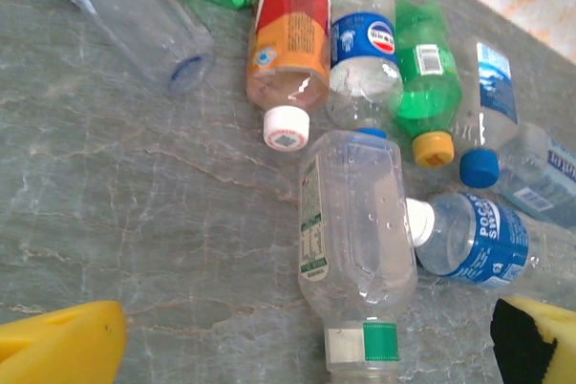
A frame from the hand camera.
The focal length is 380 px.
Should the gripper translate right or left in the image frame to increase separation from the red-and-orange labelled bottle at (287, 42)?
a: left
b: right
b: right
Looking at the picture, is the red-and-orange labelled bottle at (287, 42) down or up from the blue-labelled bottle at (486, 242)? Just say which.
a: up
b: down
a: up
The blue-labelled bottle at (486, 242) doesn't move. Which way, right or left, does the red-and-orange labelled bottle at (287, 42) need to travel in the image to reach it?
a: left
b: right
b: right
